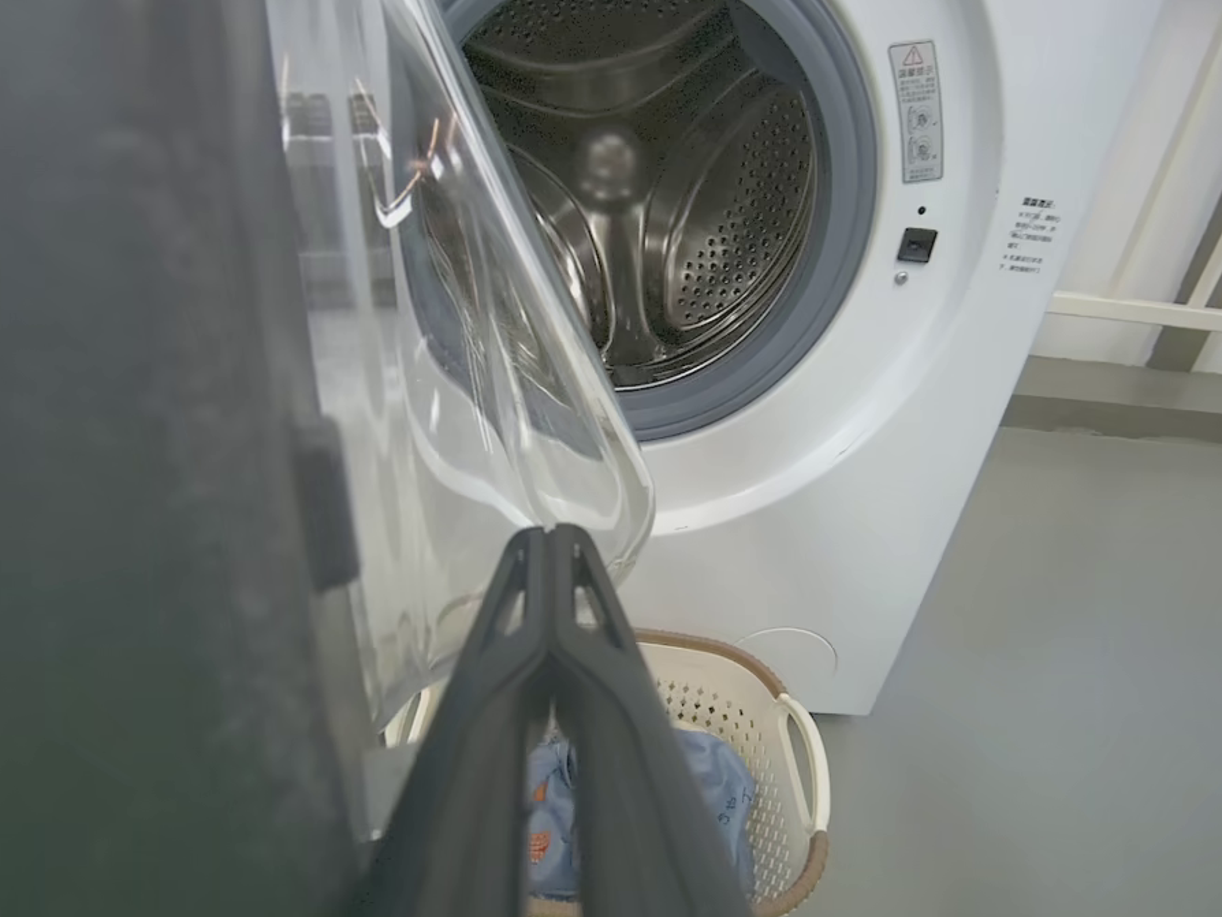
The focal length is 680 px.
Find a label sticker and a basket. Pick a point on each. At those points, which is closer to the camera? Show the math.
Label sticker: pixel (913, 55), depth ≈ 37.8 cm
Basket: pixel (725, 694), depth ≈ 54.2 cm
Comparison: 37.8 < 54.2
Closer to the camera: label sticker
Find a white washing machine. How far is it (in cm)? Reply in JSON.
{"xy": [809, 120], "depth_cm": 40.3}
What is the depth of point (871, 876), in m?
0.511
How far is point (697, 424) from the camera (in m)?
0.501
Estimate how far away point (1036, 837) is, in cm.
54.6
